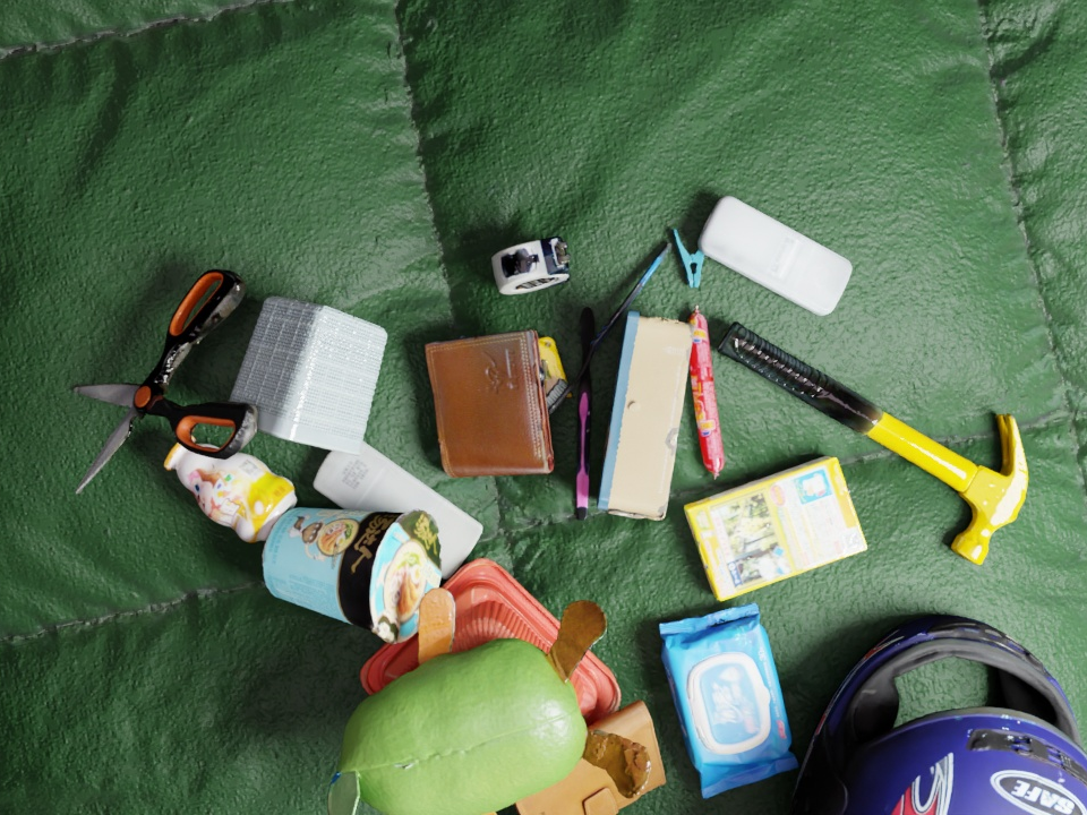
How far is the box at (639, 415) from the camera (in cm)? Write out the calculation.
Opposite edges: (663, 317), (631, 517)
True span ≈ 17.2 cm
Span in the image = √((663 - 631)² + (517 - 317)²) = 203 px
Focal length ≈ 1040 px
Distance = focal length × true span / span in the image = 1040 × 17.2 / 203 = 88.1 cm
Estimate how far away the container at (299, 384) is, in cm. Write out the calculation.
Opposite edges: (323, 305), (291, 441)
True span ≈ 11.7 cm
Span in the image = √((323 - 291)² + (441 - 305)²) = 140 px
Distance = focal length × true span / span in the image = 1040 × 11.7 / 140 = 86.9 cm
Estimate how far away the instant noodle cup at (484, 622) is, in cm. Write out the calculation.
Opposite edges: (361, 667), (620, 701)
True span ≈ 22.2 cm
Span in the image = √((620 - 361)² + (701 - 667)²) = 261 px
Distance = focal length × true span / span in the image = 1040 × 22.2 / 261 = 88.5 cm
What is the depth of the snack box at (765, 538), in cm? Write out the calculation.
Opposite edges: (699, 554), (852, 501)
True span ≈ 14.2 cm
Span in the image = √((852 - 699)² + (554 - 501)²) = 162 px
Distance = focal length × true span / span in the image = 1040 × 14.2 / 162 = 91.2 cm
